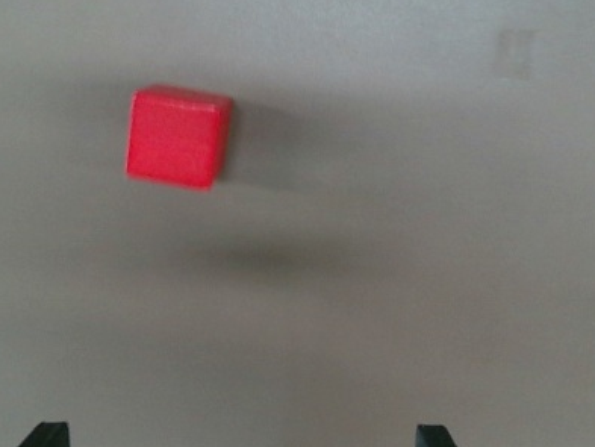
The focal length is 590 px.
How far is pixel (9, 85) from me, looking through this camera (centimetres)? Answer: 36.4 cm
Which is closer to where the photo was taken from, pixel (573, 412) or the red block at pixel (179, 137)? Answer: the red block at pixel (179, 137)
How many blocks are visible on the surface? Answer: There is one block on the surface.
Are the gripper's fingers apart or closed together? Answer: Apart
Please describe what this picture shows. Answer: The picture shows a red block resting on a plain grey surface, with the dark tips of a gripper visible at the bottom edge.
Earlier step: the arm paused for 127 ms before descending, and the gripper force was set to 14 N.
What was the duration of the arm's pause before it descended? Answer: The arm paused for 127 ms.
